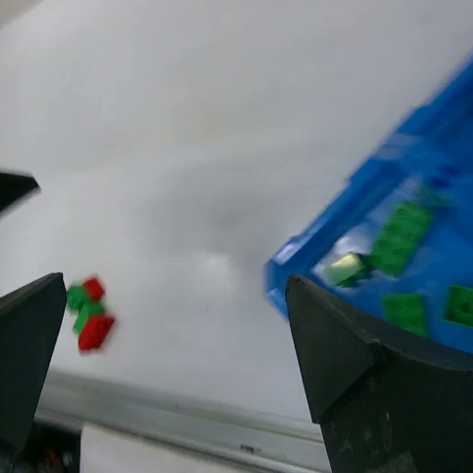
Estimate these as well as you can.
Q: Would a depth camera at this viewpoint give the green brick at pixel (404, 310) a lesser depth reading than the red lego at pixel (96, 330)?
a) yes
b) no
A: a
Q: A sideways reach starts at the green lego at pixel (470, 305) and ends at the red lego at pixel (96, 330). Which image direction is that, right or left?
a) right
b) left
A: b
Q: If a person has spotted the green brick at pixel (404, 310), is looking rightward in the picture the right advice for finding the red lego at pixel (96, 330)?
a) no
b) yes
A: a
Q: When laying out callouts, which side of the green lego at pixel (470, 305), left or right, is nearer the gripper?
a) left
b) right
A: a
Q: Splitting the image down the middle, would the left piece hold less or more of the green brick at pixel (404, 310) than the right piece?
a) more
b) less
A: b
